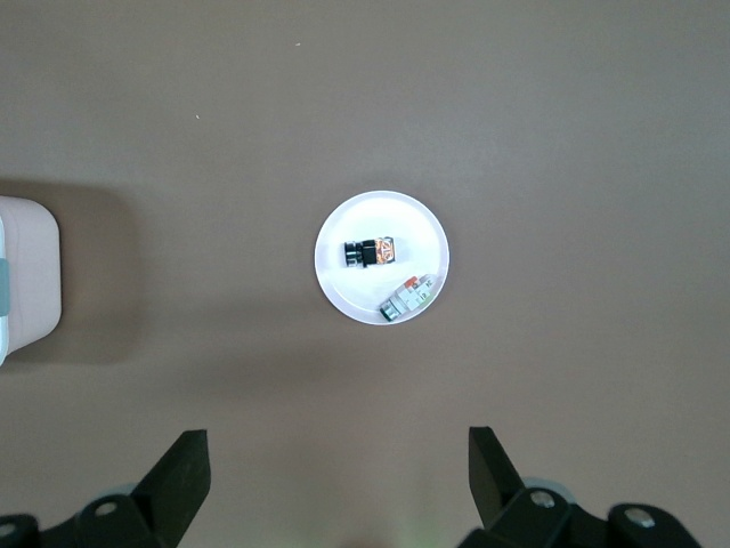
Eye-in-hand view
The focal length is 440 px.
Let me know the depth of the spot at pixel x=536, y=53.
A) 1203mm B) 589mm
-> B
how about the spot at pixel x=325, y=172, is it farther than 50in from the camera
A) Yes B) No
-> B
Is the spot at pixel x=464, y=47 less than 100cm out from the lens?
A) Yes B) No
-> A
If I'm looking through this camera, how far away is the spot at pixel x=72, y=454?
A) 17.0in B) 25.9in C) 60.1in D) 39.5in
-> B
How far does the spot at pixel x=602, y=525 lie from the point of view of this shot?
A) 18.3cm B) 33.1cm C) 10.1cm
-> C
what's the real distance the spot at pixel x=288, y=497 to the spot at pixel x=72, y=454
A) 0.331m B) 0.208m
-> A
